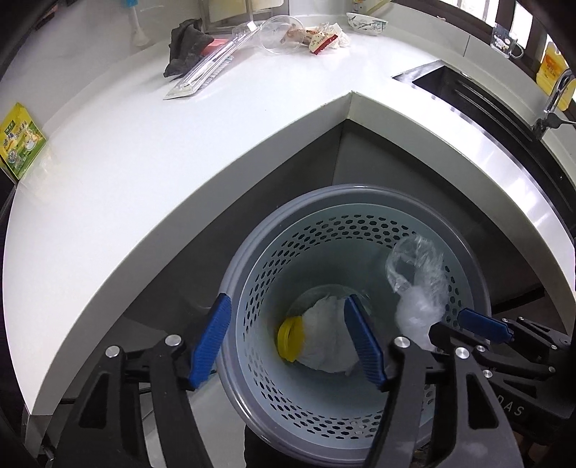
Determine whether the surface at (294,90) is positioned at a distance of less than 110 mm from the camera. Reply YES or NO.
=> NO.
between the surface at (251,177) and the surface at (435,99) which is further from camera
Reply in plain English.
=> Checking the surface at (251,177) against the surface at (435,99), the farther from the camera turns out to be the surface at (435,99).
Quick one: the surface at (194,336) or the surface at (270,408), which is farther out from the camera? Reply in plain English.
=> Out of the surface at (270,408) and the surface at (194,336), the one further from the camera is the surface at (270,408).
